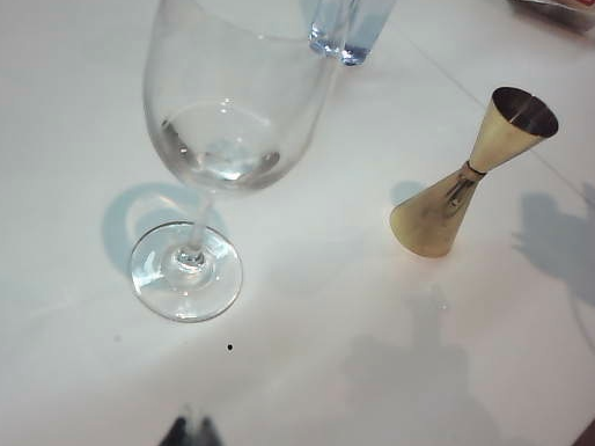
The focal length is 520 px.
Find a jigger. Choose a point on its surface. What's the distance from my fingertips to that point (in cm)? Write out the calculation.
Where the fingertips would meet: pixel (192, 438), depth ≈ 9.5 cm
Jigger: pixel (518, 121), depth ≈ 32.2 cm
Forward = object depth - fingertip depth = 32.2 - 9.5 = 22.7 cm
Right of the fingertips ≈ 17.6 cm
Down from the fingertips ≈ -10.3 cm
Distance = √(forward² + right² + down²) = √(22.7² + 17.6² + (-10.3)²) = 30.5 cm
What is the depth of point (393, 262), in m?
0.39
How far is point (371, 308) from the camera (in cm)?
36.0
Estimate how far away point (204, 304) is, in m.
0.33
